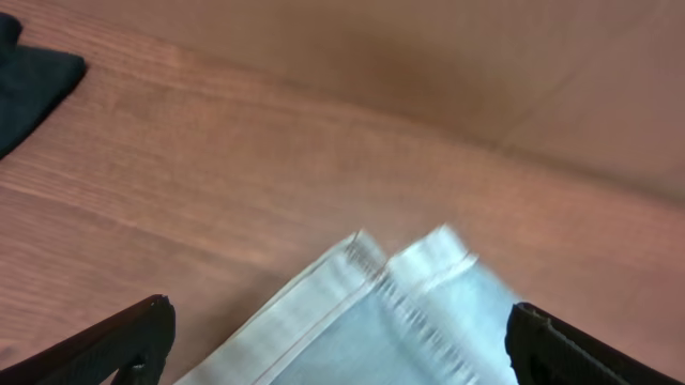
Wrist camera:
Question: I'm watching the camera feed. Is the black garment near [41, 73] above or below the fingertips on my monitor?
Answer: In the picture, the black garment near [41, 73] is above the fingertips.

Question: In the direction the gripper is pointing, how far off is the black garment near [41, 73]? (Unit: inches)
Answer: 8 inches along the approach axis.

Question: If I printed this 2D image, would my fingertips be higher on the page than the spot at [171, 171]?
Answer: No.

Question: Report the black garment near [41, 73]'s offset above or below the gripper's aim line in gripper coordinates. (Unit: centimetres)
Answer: The TCP, moving up or down in the gripper frame to center on the black garment near [41, 73], needs to go 4 centimetres up.

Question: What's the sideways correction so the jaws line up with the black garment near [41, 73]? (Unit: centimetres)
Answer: Roughly 24 centimetres left for the black garment near [41, 73].

